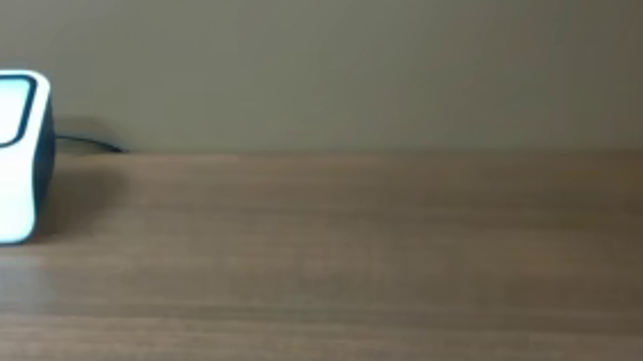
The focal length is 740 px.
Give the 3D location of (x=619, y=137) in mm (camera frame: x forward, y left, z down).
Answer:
(666, -252, -37)

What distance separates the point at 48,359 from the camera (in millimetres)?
380

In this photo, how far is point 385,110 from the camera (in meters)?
0.635

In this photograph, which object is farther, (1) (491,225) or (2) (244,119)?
(2) (244,119)

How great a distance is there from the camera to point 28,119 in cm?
49.6

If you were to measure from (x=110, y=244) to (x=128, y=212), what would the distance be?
45 millimetres

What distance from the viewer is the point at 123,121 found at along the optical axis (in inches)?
24.30

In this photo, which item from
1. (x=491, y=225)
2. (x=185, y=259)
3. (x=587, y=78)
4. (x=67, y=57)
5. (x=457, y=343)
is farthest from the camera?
(x=587, y=78)

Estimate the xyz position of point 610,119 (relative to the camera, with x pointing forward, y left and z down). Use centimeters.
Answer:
(65.7, -24.2, -5.2)

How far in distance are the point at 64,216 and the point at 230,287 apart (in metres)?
0.153

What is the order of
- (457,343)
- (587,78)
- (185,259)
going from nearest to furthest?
(457,343) < (185,259) < (587,78)

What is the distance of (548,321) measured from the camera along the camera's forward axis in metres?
0.437

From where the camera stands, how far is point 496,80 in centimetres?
63.2

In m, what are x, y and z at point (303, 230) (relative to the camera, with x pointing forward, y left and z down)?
(0.518, 0.014, 0.035)

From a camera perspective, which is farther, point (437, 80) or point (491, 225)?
point (437, 80)

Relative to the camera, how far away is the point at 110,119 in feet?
2.018

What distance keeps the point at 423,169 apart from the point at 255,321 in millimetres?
245

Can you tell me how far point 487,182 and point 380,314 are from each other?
20.4 cm

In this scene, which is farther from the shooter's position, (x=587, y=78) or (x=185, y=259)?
(x=587, y=78)

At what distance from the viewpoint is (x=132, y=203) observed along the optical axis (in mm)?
542

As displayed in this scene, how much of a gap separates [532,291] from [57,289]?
288mm

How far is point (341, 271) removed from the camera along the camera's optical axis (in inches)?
18.60
